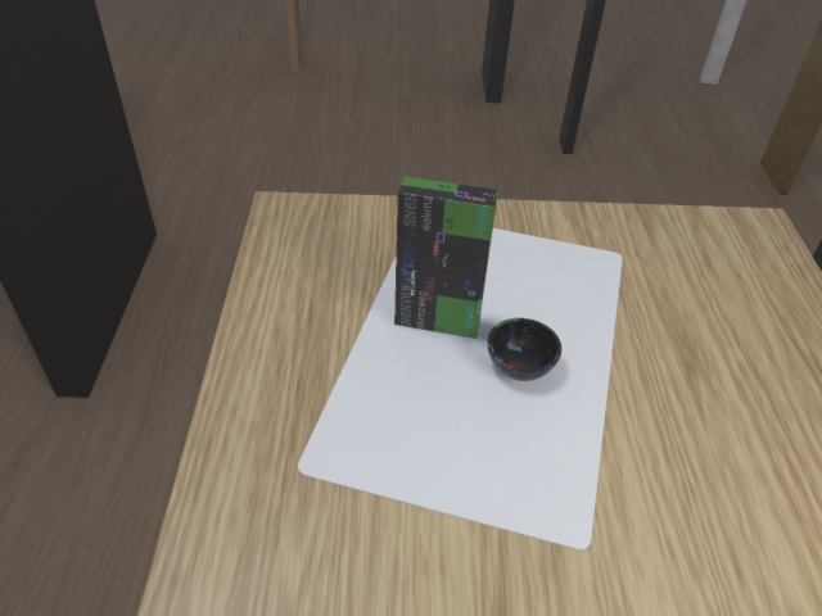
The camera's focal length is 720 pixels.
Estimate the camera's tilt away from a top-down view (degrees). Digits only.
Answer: 46
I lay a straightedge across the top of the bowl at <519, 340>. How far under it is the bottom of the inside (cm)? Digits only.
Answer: 3
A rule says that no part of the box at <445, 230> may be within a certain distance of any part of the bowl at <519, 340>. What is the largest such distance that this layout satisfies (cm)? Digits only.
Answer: 2
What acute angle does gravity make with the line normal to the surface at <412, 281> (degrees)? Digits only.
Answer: 90
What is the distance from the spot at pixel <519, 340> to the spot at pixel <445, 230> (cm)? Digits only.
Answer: 17
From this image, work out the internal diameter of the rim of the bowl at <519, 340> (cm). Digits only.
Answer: 7
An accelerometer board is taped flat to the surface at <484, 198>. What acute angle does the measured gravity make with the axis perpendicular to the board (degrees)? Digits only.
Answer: 1
